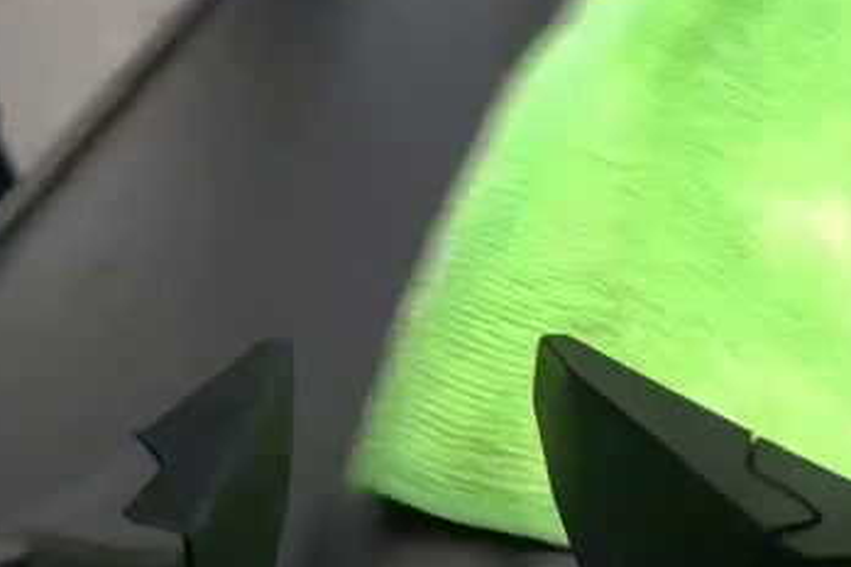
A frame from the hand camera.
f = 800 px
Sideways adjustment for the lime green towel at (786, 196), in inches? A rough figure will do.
3 right

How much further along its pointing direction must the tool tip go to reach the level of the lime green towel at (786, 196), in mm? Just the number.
61

